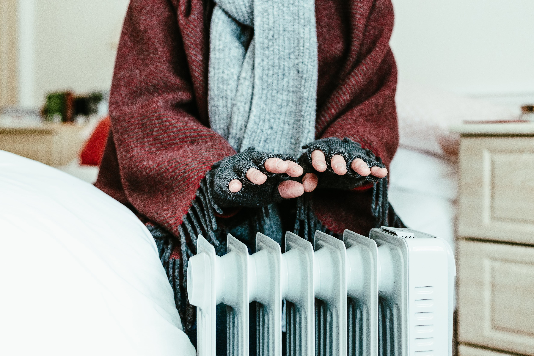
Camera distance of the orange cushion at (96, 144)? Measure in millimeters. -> 1671 mm
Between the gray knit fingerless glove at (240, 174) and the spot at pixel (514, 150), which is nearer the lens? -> the gray knit fingerless glove at (240, 174)
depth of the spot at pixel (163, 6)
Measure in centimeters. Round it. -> 86 cm
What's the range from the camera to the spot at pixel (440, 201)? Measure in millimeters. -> 945 mm
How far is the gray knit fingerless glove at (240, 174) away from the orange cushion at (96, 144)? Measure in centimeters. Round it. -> 115 cm
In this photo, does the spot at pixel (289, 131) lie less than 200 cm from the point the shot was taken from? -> yes
